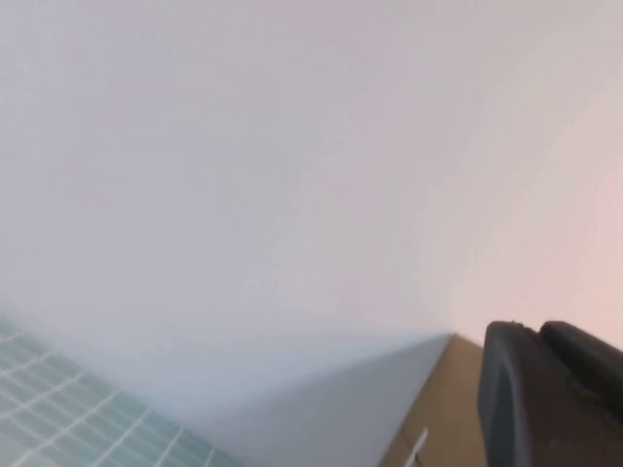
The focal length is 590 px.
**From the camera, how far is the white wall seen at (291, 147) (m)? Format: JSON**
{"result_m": 0.630}

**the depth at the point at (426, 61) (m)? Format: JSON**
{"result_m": 0.594}

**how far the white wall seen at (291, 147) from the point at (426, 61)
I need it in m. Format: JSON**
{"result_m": 0.162}

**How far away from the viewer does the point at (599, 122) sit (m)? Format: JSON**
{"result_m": 0.623}

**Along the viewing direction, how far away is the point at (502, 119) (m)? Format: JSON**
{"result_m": 0.616}

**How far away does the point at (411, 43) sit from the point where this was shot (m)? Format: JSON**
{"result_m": 0.588}

